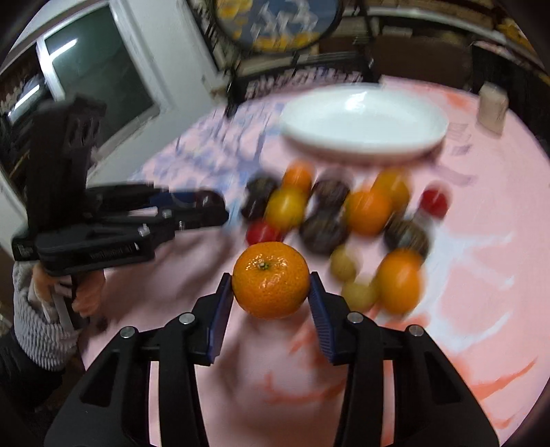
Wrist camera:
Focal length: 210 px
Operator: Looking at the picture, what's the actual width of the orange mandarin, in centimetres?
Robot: Looks like 3.9 cm.
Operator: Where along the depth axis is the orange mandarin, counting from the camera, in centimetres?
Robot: I'd estimate 9.5 cm.
